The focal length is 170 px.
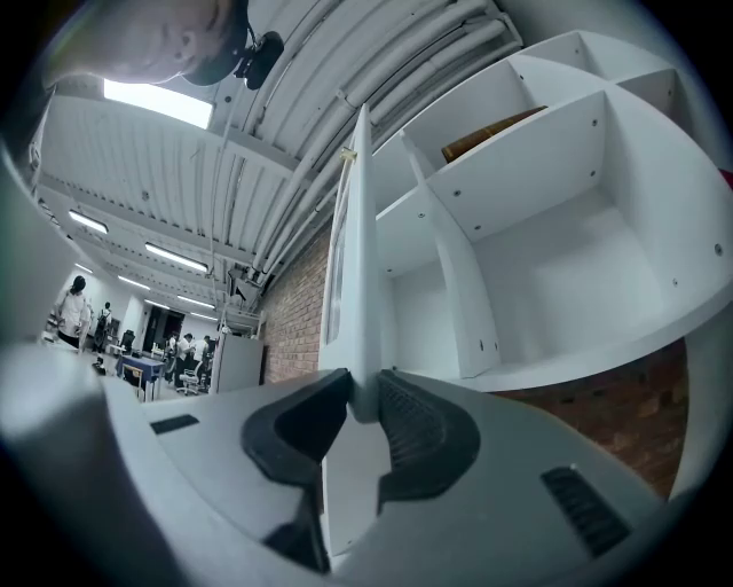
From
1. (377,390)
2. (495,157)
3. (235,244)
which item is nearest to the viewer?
(377,390)

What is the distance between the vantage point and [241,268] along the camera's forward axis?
2.97 meters

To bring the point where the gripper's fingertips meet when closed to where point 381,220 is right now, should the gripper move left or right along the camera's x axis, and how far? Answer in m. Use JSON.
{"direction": "right", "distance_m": 0.043}

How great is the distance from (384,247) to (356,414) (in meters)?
0.40

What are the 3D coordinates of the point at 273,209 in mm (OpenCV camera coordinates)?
(-1113, -957, 1851)

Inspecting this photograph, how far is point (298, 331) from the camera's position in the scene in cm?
133.2

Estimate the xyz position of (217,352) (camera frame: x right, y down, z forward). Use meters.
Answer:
(-1.772, 0.770, 1.632)

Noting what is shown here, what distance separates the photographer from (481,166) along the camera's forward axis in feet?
0.74

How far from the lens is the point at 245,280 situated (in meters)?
2.77

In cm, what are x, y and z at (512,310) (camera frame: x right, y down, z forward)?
(31.7, 4.7, 30.6)

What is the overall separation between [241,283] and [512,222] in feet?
12.08

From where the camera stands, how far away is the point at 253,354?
186.4cm

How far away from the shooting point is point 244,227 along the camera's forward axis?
2.09 m

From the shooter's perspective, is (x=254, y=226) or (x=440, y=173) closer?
(x=440, y=173)

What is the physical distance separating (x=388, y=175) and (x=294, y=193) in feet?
3.39

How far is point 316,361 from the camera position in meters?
0.99

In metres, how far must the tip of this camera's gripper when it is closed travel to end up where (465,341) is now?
0.12

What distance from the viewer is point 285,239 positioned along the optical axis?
1754mm

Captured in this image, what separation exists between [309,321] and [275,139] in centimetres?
157.7

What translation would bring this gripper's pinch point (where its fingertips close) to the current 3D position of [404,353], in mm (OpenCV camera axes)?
(122, 137, 372)

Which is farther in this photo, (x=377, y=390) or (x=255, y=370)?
(x=255, y=370)

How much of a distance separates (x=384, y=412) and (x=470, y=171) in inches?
13.93

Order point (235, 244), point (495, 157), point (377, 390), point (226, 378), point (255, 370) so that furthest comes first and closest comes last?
point (235, 244) > point (255, 370) > point (226, 378) > point (495, 157) > point (377, 390)

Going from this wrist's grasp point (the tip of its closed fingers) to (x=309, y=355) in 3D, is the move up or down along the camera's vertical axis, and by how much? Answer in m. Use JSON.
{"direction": "down", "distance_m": 0.395}

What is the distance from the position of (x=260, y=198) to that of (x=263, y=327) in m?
1.87

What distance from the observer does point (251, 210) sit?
183.6 centimetres

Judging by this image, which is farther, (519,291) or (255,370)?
(255,370)
